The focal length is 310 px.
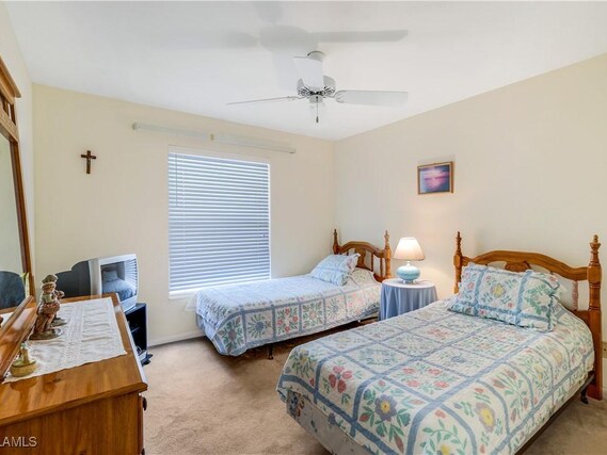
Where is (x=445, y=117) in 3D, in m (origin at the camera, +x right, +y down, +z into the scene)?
(1.50, -1.16, 3.24)

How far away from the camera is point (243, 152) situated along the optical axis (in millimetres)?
3872

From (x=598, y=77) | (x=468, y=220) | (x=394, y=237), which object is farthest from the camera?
(x=394, y=237)

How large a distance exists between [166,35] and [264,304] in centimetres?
230

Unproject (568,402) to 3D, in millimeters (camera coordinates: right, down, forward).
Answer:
(1695, 1121, 1957)

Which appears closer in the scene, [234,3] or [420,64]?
[234,3]

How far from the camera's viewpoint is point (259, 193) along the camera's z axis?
407cm

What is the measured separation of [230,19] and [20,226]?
64.8 inches

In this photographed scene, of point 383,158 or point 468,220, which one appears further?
point 383,158

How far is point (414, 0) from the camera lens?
167 centimetres

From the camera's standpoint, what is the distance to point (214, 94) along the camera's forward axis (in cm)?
293

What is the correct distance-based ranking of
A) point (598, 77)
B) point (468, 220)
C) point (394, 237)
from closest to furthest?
point (598, 77) → point (468, 220) → point (394, 237)

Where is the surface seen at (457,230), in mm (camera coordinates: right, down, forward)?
(1593, 34, 3173)

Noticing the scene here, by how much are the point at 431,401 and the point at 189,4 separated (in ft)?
7.77

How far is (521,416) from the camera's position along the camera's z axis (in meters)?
1.49

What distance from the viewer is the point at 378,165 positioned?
13.1ft

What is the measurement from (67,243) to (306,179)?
286 centimetres

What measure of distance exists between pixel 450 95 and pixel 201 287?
3372 millimetres

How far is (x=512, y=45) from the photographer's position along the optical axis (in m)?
2.10

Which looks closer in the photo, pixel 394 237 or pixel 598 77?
pixel 598 77

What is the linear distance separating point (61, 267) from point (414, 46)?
3477 mm

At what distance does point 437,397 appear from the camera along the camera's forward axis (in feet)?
4.46

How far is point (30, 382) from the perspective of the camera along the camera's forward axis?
3.18 ft
